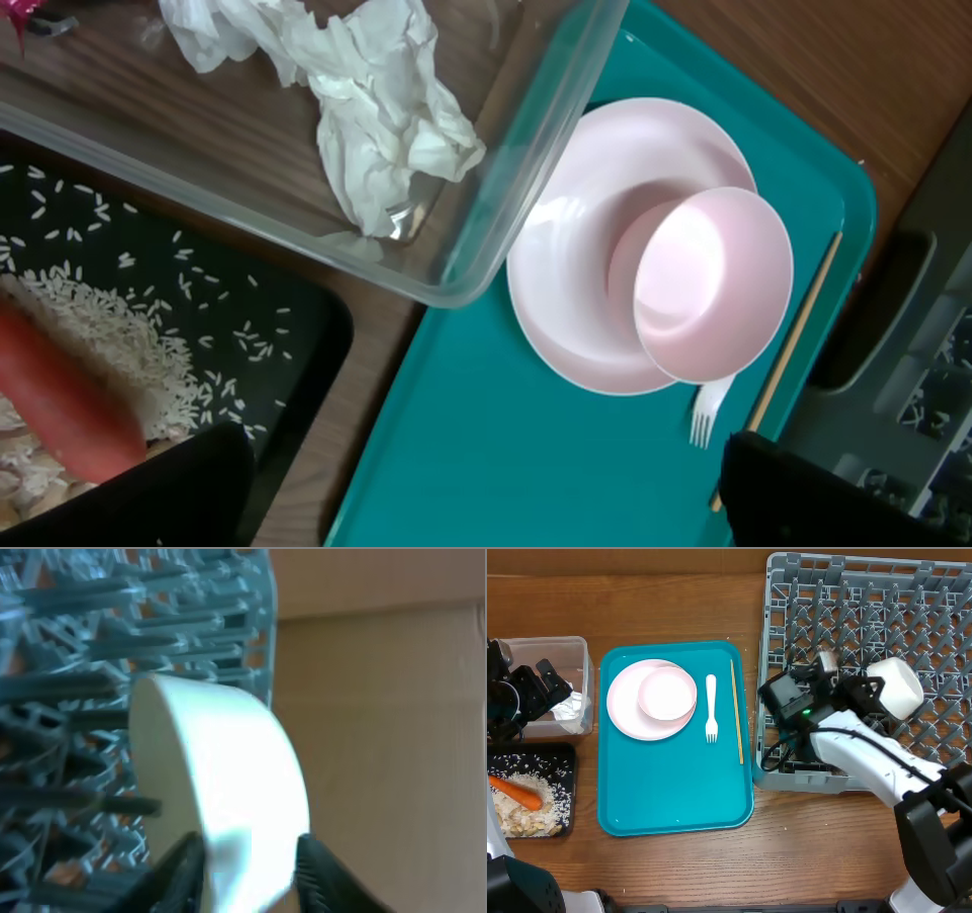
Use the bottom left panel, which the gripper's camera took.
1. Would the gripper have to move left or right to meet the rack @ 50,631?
left
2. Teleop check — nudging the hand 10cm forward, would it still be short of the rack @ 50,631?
yes
